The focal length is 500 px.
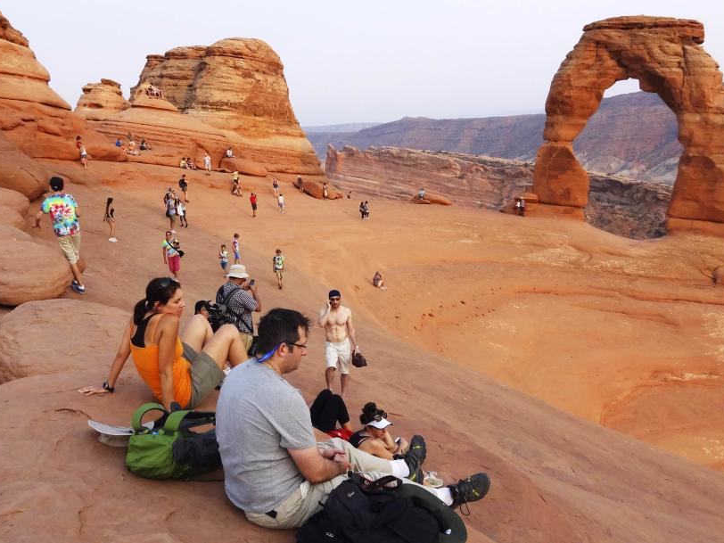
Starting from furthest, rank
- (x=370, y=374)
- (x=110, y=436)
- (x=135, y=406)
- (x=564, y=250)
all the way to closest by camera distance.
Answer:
(x=564, y=250), (x=370, y=374), (x=135, y=406), (x=110, y=436)

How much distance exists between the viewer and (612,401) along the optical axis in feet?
44.5

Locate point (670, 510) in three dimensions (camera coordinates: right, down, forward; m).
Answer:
(3.67, 2.84, 5.79)

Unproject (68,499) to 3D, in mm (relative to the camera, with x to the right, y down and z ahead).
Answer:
(-1587, 1236, 2799)

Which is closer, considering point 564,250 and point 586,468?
point 586,468

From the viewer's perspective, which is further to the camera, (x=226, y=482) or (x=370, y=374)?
(x=370, y=374)

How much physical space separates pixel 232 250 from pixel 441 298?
7097mm

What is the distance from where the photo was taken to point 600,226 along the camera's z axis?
141 ft

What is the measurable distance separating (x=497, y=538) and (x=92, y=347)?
4470 mm

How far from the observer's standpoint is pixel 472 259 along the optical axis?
20592 mm

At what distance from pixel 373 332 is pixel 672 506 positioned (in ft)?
22.9

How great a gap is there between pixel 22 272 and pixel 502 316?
44.7 feet

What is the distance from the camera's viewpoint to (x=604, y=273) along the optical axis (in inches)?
796

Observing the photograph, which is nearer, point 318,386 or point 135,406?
point 135,406

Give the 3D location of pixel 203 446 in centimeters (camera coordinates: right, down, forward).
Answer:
(-98, 108, 315)

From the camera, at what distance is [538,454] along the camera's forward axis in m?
6.40

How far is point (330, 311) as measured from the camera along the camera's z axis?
6.62 metres

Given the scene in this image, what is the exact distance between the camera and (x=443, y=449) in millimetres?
5081

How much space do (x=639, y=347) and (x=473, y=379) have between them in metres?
9.38

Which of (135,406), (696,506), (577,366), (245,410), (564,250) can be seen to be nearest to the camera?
(245,410)

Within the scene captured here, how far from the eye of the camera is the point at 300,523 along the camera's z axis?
2892 millimetres

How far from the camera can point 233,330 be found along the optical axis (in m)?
4.61

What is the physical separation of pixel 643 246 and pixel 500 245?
6423 mm
